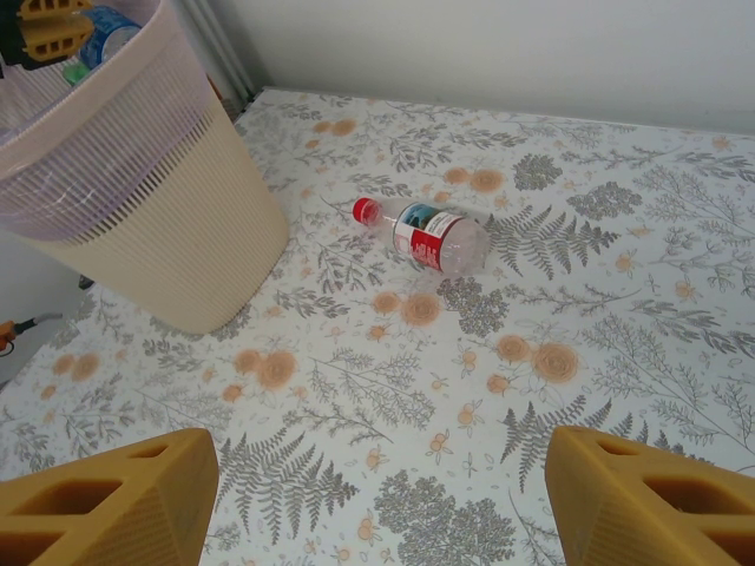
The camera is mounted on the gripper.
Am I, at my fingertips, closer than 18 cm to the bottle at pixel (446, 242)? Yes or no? no
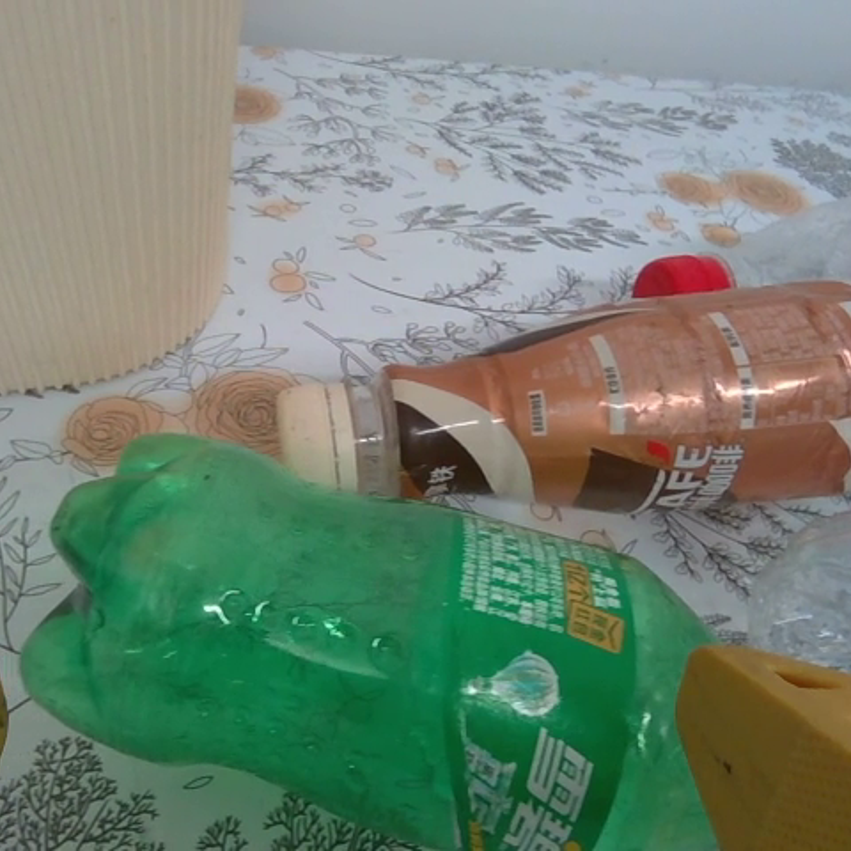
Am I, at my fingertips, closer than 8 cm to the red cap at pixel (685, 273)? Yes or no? no
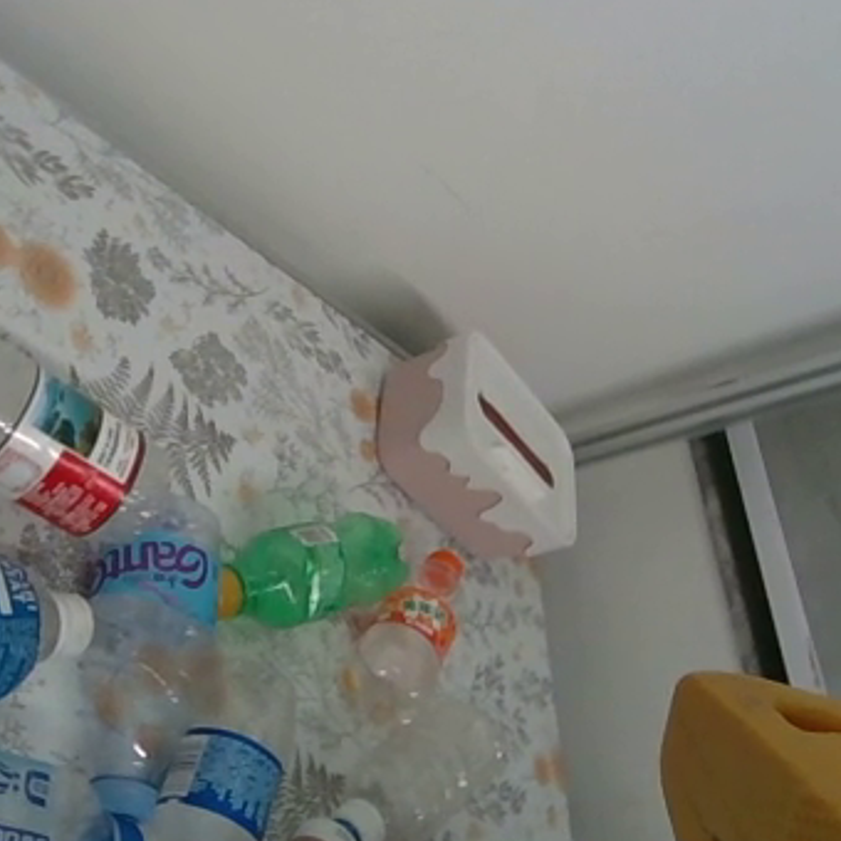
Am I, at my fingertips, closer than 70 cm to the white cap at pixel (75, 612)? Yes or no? yes
